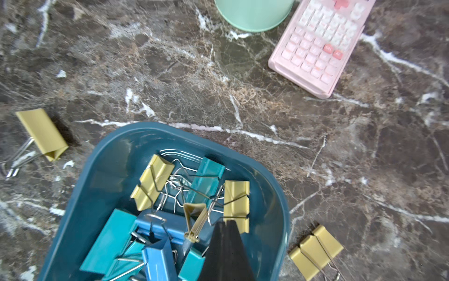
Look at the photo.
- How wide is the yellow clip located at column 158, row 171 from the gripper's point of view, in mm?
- The physical width of the yellow clip located at column 158, row 171 comes out to 26 millimeters.
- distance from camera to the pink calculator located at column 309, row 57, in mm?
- Seen from the camera, the pink calculator located at column 309, row 57 lies at a depth of 181 millimeters.
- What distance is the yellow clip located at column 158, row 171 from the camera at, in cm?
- The camera is separated from the yellow clip located at column 158, row 171 by 17 centimeters.
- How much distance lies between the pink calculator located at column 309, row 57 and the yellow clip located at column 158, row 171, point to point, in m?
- The pink calculator located at column 309, row 57 and the yellow clip located at column 158, row 171 are 0.21 meters apart.
